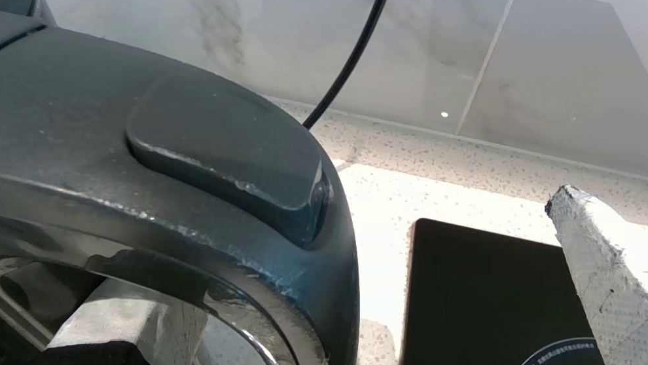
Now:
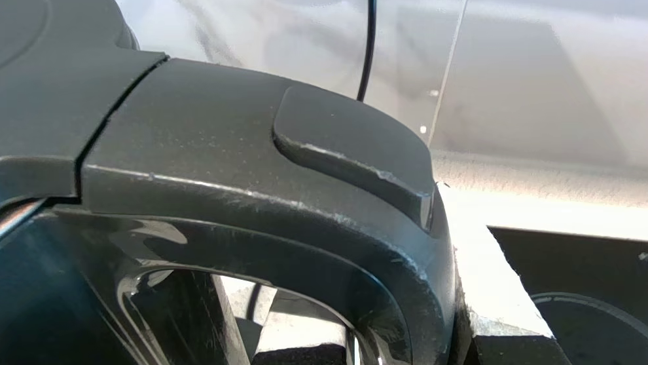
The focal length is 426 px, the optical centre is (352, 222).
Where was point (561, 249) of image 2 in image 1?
hidden
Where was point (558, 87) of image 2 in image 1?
[643, 70]
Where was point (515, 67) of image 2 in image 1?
[591, 36]
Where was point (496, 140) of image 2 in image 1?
[547, 133]
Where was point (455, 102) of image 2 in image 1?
[502, 76]
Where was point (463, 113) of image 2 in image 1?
[511, 92]
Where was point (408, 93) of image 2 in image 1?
[442, 57]
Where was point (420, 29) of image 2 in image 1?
out of view
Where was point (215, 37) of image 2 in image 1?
out of view
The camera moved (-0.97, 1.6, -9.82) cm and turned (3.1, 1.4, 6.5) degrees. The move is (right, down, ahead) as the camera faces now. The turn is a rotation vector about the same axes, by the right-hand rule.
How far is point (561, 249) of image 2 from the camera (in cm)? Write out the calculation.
Same point in image 1: hidden, so can't triangulate
Estimated depth ≈ 48.5 cm
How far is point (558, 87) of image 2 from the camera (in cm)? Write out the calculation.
Same point in image 1: (643, 70)
Lens distortion: small
With the camera's turn undone = (643, 70) rotated by (-3.1, -1.4, -6.5) degrees = (606, 68)
Shift in x = 606 - 558 = 48 px
Pixels from centre = 606 - 352 = 254 px
Depth = (focal length · move right - pixels from centre · move ahead) / shift = (426 · (-0.97) - 254 · (-9.82)) / 48 = (-413.22 - (-2494.28)) / 48 = 2081.06 / 48 = 43.4 cm
